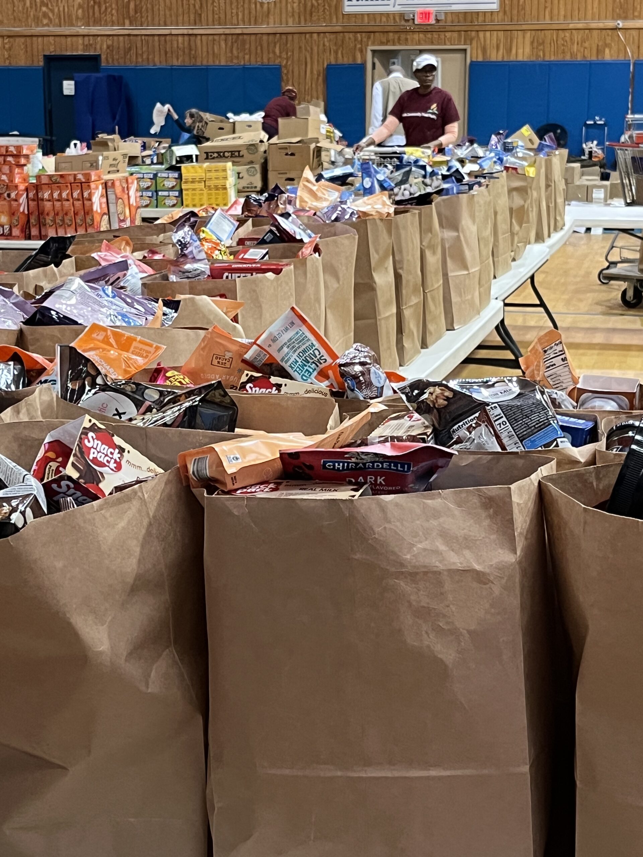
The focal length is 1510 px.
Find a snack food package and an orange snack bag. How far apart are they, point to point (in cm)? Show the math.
Snack food package: pixel (370, 466), depth ≈ 148.2 cm
Orange snack bag: pixel (259, 455), depth ≈ 150.7 cm
Difference in the image plane ≈ 11.1 cm
Depth difference = 150.7 − 148.2 = 2.5 cm
Distance = √(difference in the image plane² + depth difference²) = √(11.1² + 2.5²) = 11.4 cm
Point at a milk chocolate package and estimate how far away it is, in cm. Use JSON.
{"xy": [487, 408], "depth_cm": 168.9}
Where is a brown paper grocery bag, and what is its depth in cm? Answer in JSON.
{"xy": [69, 333], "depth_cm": 224.8}
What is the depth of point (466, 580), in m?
1.396
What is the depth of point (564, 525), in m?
1.392
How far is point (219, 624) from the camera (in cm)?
144.4
